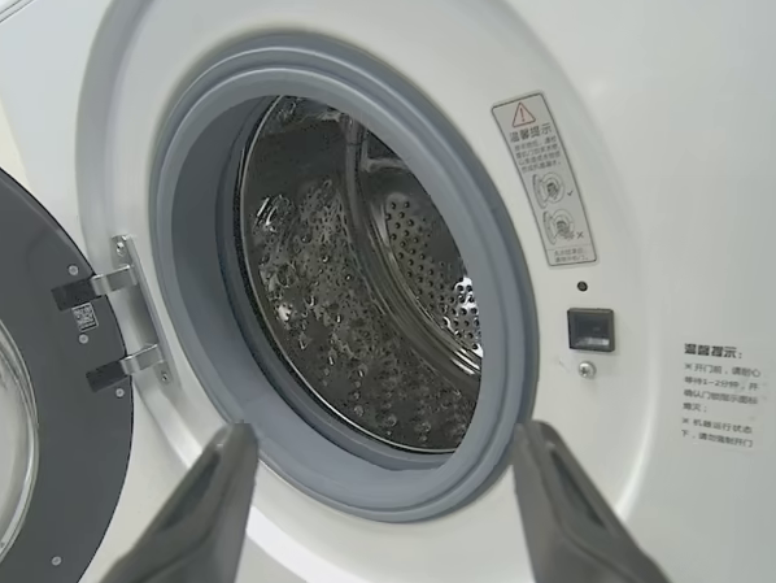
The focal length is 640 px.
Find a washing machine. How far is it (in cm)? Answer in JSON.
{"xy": [449, 134], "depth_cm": 31.8}
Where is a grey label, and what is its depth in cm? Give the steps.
Position in the image: (524, 121)
Edge pixels: (517, 99), (578, 263)
Size in pixels = sqrt((578 - 517)**2 + (263 - 99)**2) = 175 px
Real size ~ 8.2 cm
Distance = focal length * real size / size in pixels = 640 * 8.2 / 175 = 30.0 cm
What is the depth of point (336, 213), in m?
0.775
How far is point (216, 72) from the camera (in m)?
0.392
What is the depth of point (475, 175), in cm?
31.8
